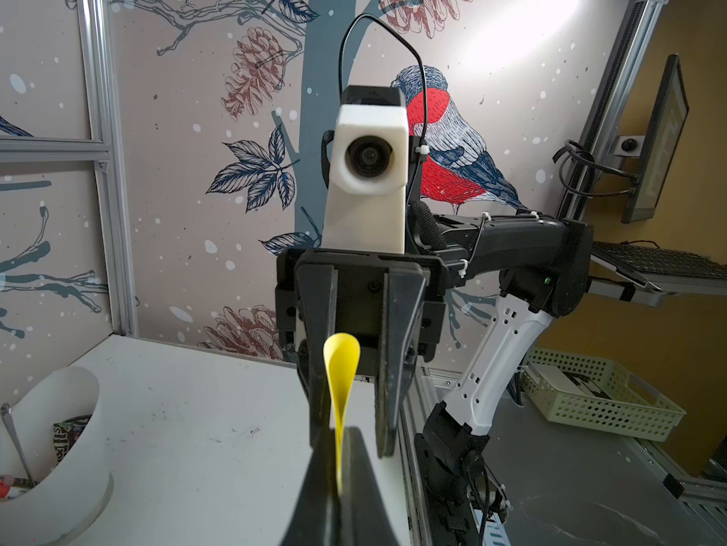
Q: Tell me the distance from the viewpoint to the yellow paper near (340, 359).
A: 0.107 metres
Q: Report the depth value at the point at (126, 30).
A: 0.578 metres
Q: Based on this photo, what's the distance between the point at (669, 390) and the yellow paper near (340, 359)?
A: 1.275 metres
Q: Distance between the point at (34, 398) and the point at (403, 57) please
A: 0.785 metres
